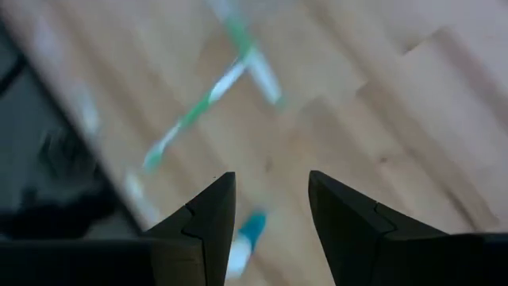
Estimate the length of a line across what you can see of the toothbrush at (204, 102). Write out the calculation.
Real span ≈ 18.0 cm
Edges: (144, 168), (242, 61)
Span in pixels = √((242 − 144)² + (168 − 61)²) = 145 px
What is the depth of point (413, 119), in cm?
25.4
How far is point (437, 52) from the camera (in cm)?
24.5
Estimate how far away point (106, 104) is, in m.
0.336
